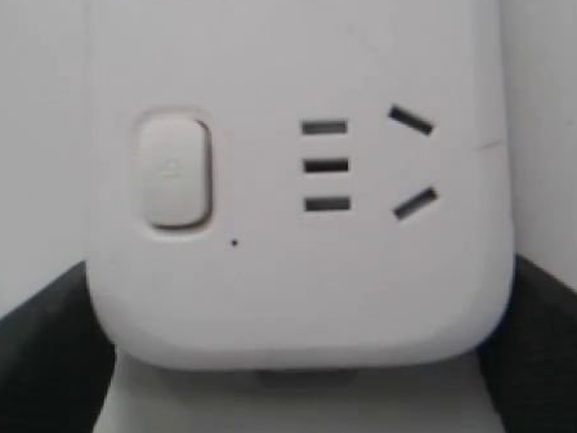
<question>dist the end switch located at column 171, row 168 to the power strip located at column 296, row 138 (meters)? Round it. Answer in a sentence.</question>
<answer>In the real scene, the end switch located at column 171, row 168 and the power strip located at column 296, row 138 are separated by 0.02 meters, point to point.</answer>
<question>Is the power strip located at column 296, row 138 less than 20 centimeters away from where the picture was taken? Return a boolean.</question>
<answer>true</answer>
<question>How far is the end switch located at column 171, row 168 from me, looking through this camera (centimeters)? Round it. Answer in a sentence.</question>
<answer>The end switch located at column 171, row 168 appears at a camera distance of 10 centimeters.</answer>
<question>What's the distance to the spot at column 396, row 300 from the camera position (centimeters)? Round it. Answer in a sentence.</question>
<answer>The z-distance from the camera to the spot at column 396, row 300 is 10 centimeters.</answer>
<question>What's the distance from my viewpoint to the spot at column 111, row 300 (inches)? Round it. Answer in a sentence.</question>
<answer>The camera sees the spot at column 111, row 300 at a depth of 4 inches.</answer>
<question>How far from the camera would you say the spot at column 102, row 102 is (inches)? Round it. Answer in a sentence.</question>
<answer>The camera sees the spot at column 102, row 102 at a depth of 4 inches.</answer>
